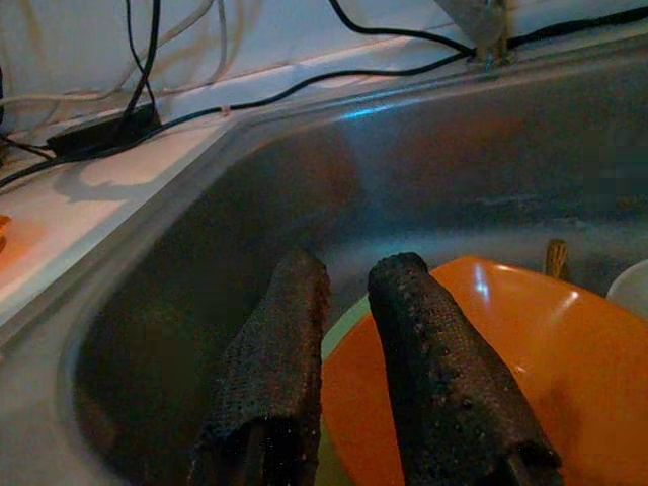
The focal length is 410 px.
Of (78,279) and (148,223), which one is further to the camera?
(148,223)

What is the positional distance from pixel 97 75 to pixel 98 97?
0.091 ft

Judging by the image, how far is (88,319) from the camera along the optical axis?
0.652ft

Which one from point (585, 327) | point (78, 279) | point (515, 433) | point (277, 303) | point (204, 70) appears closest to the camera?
point (515, 433)

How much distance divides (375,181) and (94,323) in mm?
282

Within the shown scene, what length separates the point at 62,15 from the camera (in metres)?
0.481

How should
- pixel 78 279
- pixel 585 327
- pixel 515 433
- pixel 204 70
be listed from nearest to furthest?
pixel 515 433
pixel 78 279
pixel 585 327
pixel 204 70

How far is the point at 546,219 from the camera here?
389mm

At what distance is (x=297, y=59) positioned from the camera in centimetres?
46.5

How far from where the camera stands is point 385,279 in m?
0.090

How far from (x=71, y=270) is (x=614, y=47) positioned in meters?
0.438

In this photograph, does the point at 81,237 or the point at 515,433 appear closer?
the point at 515,433

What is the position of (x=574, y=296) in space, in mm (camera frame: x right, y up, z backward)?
(166, -38, -264)

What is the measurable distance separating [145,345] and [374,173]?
0.264m

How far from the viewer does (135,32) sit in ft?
1.521

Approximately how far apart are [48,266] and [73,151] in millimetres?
315

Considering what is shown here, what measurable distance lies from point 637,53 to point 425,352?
0.377m

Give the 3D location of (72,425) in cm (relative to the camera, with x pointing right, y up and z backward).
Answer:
(-9.3, -6.9, -14.7)

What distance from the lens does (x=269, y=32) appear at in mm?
454

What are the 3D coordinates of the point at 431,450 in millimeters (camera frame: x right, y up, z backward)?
(16, -32, -60)

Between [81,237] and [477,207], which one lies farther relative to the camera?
[477,207]

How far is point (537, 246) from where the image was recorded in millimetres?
383

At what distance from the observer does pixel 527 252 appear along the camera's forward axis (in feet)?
1.258
